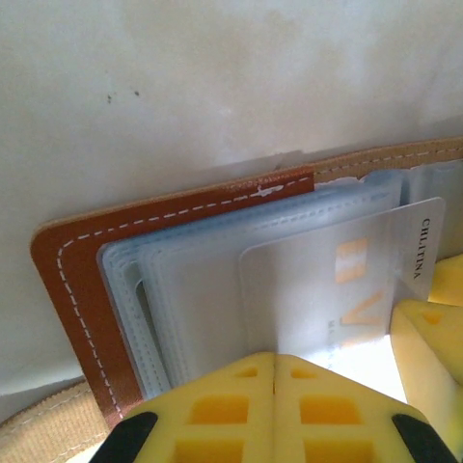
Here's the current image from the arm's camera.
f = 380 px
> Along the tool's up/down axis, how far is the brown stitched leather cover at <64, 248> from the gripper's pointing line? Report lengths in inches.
Just 1.6 inches up.
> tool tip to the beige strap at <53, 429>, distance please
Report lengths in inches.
About 2.1 inches straight-line.
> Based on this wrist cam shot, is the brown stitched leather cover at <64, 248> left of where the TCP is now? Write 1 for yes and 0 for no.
1
